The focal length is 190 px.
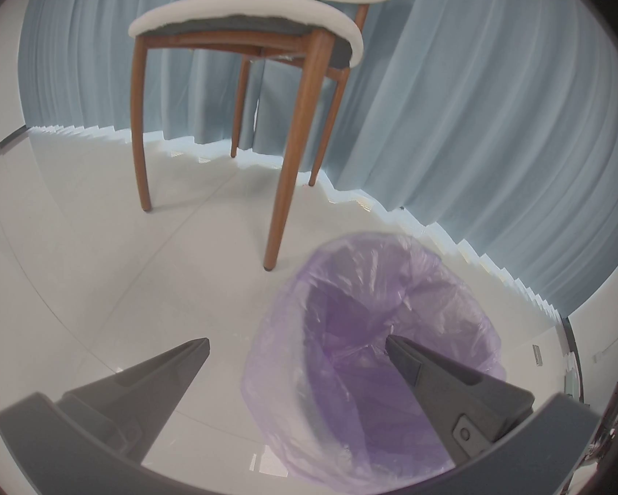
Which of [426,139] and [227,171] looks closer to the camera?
[426,139]

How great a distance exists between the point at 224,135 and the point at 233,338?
0.743 metres

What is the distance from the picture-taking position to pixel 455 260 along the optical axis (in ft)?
2.326

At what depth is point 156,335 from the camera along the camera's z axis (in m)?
0.248

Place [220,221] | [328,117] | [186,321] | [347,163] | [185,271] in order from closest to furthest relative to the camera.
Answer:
[186,321] → [185,271] → [220,221] → [328,117] → [347,163]

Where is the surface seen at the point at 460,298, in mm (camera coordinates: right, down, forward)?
(160, 53, 166)

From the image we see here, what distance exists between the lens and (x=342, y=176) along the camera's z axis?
64.9 cm

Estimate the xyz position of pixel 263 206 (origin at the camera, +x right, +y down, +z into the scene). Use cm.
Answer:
(-13.6, -12.3, 54.7)

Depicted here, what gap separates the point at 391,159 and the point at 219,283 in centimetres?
67.1

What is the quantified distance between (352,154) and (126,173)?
79.1 cm

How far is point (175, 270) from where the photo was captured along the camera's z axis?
13.23 inches

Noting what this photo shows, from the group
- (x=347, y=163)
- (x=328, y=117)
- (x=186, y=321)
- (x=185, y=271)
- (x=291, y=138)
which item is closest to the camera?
(x=291, y=138)

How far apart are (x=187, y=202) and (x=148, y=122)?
59.9cm

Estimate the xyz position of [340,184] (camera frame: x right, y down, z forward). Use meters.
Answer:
(0.118, -0.230, 0.673)

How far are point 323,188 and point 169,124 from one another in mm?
694

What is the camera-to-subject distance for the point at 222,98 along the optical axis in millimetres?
530

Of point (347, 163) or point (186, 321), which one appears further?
point (347, 163)

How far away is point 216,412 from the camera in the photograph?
21.1 centimetres

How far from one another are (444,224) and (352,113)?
612mm

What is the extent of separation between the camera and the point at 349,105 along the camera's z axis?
1.829 ft

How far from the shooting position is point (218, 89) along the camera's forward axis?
49.9 centimetres

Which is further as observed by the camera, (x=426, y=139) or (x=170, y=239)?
(x=426, y=139)

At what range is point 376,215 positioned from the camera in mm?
711
